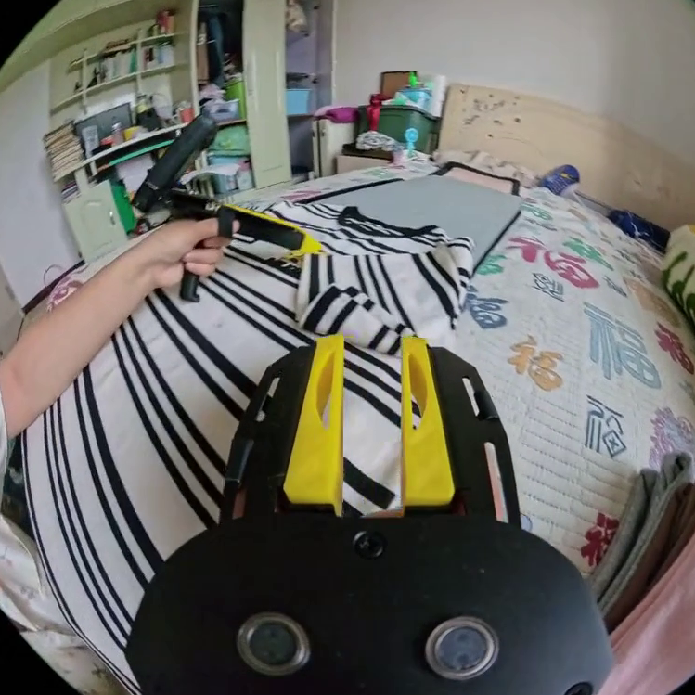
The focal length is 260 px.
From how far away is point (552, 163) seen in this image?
5.214 ft

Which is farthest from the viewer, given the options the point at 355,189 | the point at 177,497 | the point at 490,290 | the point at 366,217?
the point at 355,189

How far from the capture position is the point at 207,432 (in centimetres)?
27.6

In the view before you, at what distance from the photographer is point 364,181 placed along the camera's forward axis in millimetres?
1264

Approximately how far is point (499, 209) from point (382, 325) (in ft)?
3.30

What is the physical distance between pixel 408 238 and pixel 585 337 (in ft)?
1.49

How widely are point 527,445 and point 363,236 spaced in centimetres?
54.9

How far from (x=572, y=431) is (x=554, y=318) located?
252 mm

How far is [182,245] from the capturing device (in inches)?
13.82

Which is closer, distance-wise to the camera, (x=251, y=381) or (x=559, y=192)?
(x=251, y=381)

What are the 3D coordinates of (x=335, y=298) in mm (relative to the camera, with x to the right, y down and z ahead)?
(-18, -70, 371)

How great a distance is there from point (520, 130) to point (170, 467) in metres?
3.20

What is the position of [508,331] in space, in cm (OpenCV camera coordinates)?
(27.2, -2.7, 39.1)

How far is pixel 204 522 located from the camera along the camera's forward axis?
209 millimetres

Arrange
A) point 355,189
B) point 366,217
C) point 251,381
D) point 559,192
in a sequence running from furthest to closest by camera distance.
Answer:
point 559,192 > point 355,189 > point 366,217 > point 251,381

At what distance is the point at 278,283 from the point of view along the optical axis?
0.48 meters

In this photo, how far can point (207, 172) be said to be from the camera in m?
2.05

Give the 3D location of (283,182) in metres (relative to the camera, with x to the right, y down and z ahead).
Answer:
(-0.970, -2.360, 3.299)

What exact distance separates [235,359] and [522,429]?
396 mm

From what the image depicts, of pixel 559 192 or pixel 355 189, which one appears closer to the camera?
pixel 355 189

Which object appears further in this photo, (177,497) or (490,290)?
(490,290)

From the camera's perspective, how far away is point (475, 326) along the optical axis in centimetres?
40.4

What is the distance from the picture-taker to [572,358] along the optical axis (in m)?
0.34
